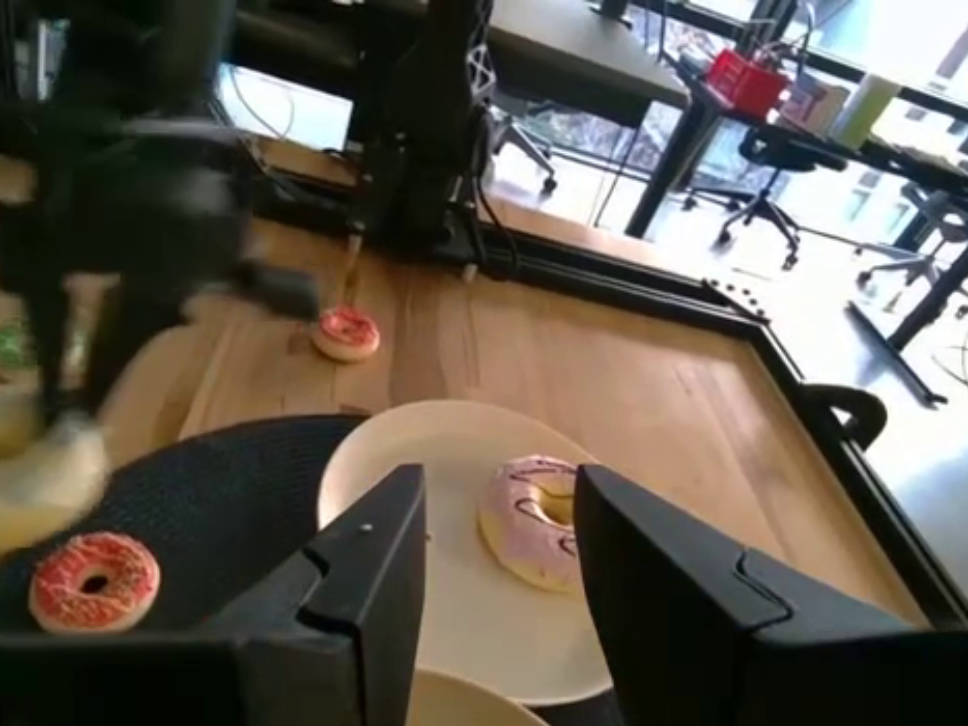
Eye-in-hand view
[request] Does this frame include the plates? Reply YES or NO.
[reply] YES
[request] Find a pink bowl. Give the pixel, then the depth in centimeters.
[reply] I can't answer that: there isn't a pink bowl in the photo.
